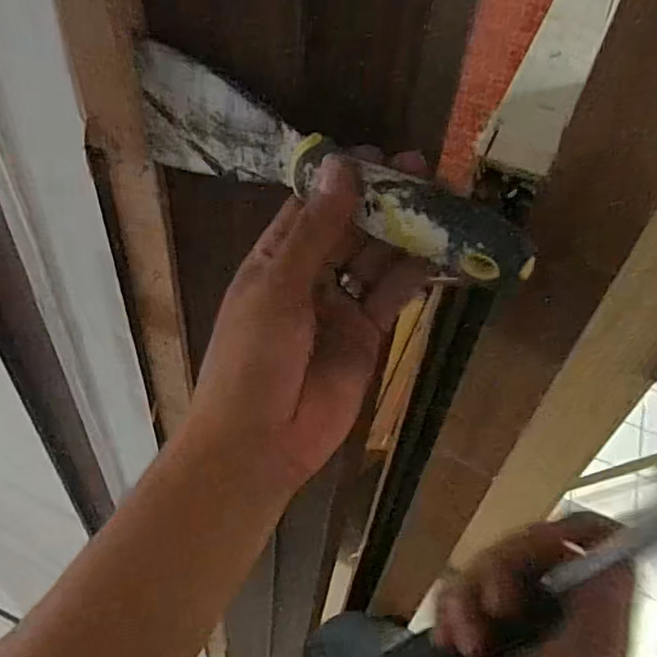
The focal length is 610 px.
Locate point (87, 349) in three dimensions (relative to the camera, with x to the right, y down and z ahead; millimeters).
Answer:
(-210, 18, 526)

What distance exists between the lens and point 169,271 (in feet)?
1.173

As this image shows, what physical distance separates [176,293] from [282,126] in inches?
5.95

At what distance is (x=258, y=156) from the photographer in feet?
0.891

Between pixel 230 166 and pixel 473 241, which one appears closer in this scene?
pixel 473 241

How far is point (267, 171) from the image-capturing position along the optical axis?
0.902ft

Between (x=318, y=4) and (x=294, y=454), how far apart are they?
0.594 feet

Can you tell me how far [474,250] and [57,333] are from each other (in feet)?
1.341

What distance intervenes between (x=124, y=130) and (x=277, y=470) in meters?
0.173

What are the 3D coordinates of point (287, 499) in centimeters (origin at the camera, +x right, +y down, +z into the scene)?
(-1.7, 7.3, 25.7)

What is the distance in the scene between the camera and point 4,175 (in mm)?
402

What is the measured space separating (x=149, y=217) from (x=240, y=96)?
0.103 metres

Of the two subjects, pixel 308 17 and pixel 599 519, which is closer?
pixel 308 17

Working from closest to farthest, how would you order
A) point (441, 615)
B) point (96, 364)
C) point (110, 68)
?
point (110, 68), point (441, 615), point (96, 364)

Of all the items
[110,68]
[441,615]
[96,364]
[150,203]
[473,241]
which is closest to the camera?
[473,241]

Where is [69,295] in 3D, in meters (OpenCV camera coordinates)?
(-0.206, -0.026, 0.481)

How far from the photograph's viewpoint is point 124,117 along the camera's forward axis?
280mm

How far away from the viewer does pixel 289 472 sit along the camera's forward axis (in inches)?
9.97

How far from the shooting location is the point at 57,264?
0.459 meters

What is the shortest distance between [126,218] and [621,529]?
29.0 cm

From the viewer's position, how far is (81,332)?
20.19 inches

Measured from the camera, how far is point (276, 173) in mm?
274

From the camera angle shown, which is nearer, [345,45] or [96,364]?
[345,45]
